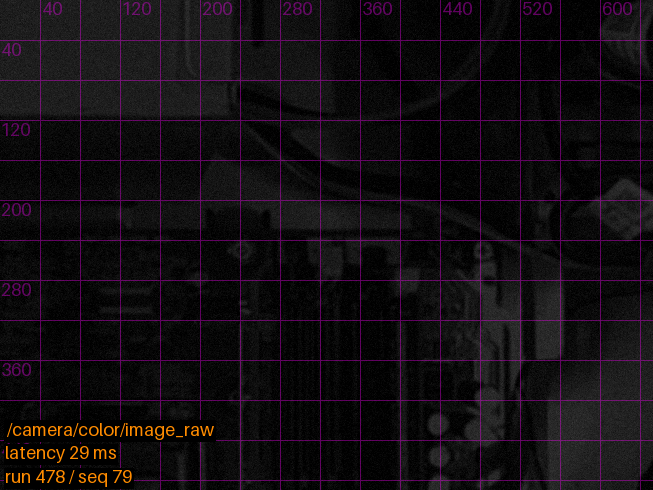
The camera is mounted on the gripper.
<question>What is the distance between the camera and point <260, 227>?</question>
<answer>27.9 centimeters.</answer>
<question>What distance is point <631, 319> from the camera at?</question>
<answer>30.5 centimeters.</answer>
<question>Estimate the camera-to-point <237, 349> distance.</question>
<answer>26.7 centimeters.</answer>
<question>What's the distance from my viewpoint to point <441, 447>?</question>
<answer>26.7 centimeters.</answer>
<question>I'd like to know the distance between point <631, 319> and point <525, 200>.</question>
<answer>5.3 centimeters.</answer>
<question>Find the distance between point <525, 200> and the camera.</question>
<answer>29.3 centimeters.</answer>
